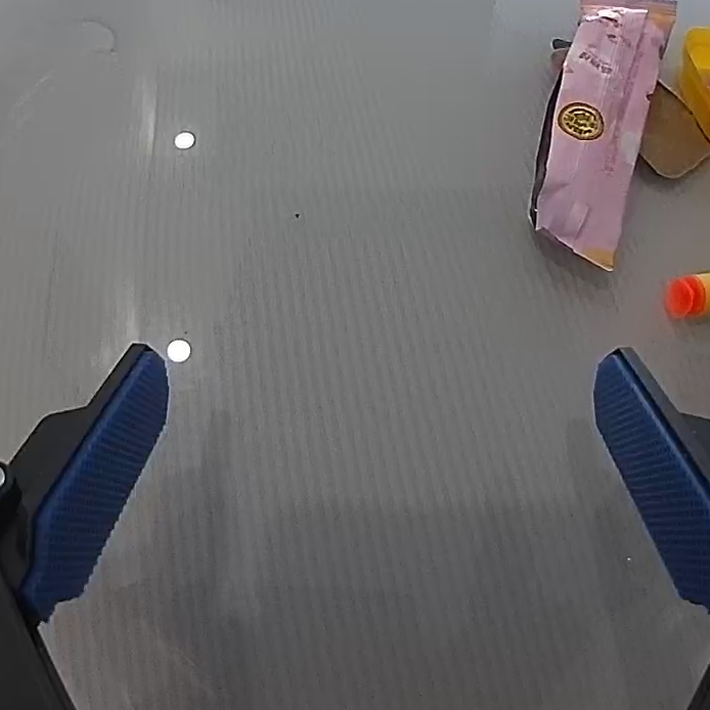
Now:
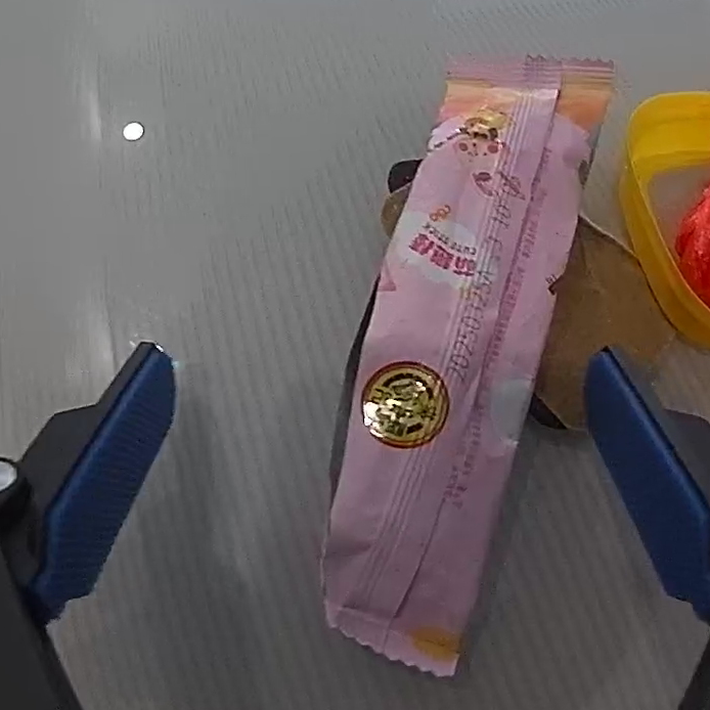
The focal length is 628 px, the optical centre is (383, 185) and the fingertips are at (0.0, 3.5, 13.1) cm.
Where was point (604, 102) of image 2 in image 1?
[670, 22]
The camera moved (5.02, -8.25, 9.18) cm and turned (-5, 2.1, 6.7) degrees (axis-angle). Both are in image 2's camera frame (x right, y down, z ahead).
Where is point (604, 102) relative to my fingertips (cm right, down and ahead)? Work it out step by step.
Same point in image 1: (670, 22)
Lens distortion: too large to triangulate
Depth by eye ≈ 14.3 cm
Right of the camera ≈ 5.3 cm
Down from the camera ≈ -2.0 cm
Offset = (right, down, depth) − fingertips = (5.3, -2.0, 14.3) − (0.0, 3.5, 13.1) = (5.3, -5.5, 1.2) cm
Between the fingers? no
